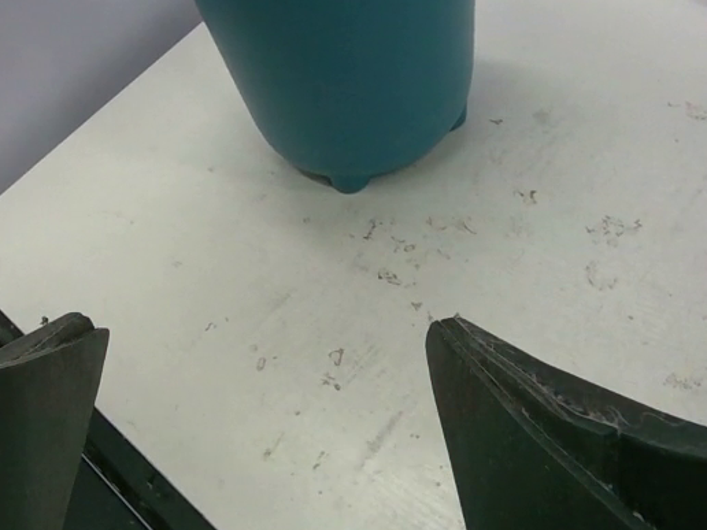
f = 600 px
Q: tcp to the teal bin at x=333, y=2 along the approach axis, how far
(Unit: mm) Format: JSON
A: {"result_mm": 283}
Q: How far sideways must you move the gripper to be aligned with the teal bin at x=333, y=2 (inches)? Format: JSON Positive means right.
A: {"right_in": 1.6}
